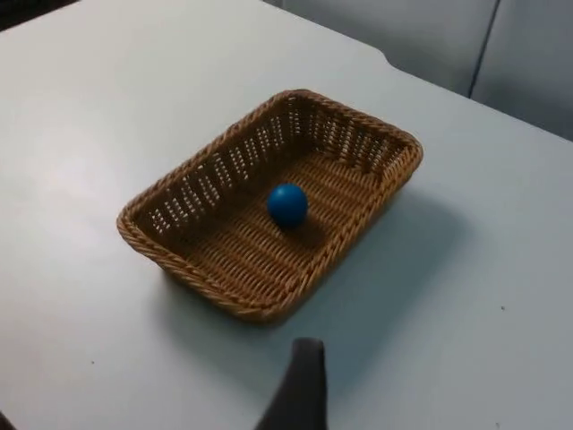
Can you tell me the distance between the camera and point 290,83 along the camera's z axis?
79.4cm

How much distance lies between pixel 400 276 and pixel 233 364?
0.630 ft

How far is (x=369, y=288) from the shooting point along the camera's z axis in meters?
0.544

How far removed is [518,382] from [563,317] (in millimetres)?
93

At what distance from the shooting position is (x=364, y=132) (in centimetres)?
62.7

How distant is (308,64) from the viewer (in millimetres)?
832

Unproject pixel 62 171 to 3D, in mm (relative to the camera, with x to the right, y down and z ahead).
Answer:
(-265, -70, 652)

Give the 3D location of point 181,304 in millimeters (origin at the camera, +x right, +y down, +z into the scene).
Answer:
(-100, 71, 526)

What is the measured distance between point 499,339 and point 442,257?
0.340 ft

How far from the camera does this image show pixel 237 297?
45.4cm

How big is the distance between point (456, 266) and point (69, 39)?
685 millimetres

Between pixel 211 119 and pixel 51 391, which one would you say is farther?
pixel 211 119

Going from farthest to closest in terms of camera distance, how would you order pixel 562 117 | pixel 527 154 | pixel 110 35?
pixel 110 35 → pixel 562 117 → pixel 527 154

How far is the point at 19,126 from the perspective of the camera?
710 mm

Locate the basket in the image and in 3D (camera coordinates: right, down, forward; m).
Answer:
(215, 299), at (-0.059, 0.058, 0.457)

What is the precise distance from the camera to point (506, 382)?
0.478 metres

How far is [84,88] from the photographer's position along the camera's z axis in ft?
2.539

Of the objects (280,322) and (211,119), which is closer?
(280,322)
